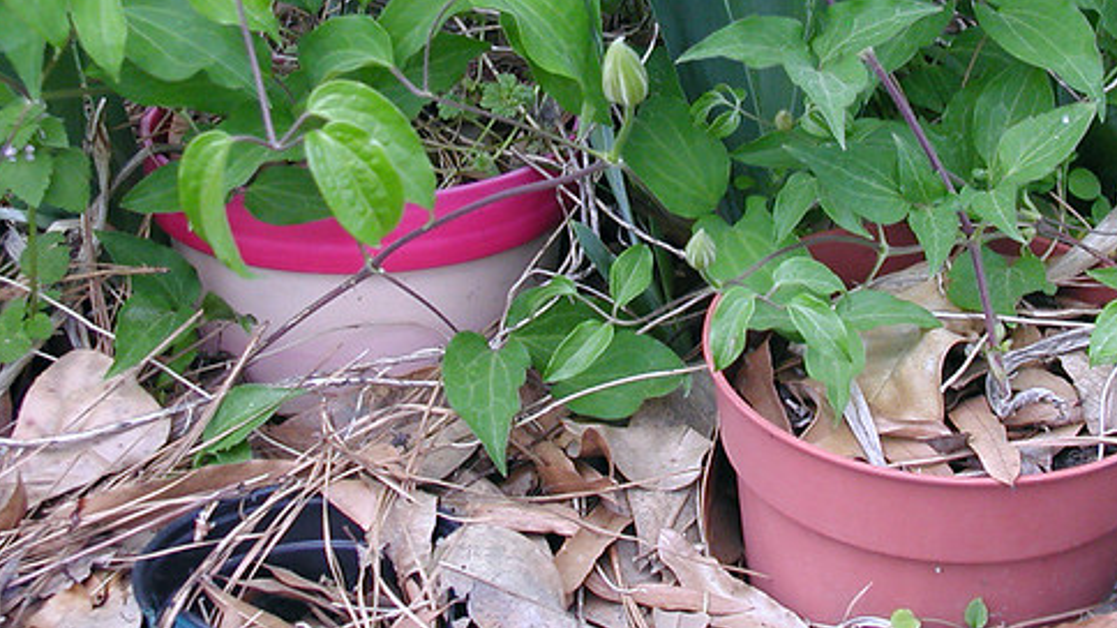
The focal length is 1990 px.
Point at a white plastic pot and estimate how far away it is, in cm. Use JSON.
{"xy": [381, 298], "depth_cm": 89.7}
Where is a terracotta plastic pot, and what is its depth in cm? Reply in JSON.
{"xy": [924, 520], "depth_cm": 78.2}
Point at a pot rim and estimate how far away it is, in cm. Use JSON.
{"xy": [921, 479], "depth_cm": 76.6}
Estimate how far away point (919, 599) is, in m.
0.819
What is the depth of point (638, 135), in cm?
81.2
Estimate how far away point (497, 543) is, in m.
0.843
